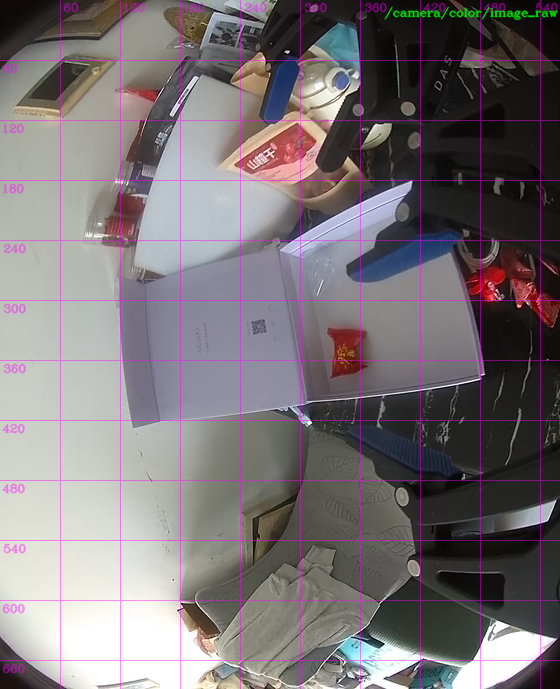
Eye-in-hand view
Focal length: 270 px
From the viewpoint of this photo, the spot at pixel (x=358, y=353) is 0.343 m away.
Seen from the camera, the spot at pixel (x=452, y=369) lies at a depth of 0.255 m.
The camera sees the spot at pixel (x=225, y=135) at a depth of 0.260 m.
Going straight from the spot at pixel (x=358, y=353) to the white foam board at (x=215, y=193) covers 0.293 m.
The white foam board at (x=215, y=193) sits 0.307 m from the camera.
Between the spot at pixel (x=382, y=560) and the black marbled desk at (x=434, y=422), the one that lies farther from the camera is the spot at pixel (x=382, y=560).
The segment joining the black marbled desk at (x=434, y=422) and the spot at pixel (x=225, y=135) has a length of 0.458 m.
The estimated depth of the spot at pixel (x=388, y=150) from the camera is 0.274 m.
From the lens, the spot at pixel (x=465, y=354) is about 0.244 m away.
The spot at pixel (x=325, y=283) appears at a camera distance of 0.374 m.
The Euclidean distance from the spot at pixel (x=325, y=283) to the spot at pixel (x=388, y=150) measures 0.235 m.
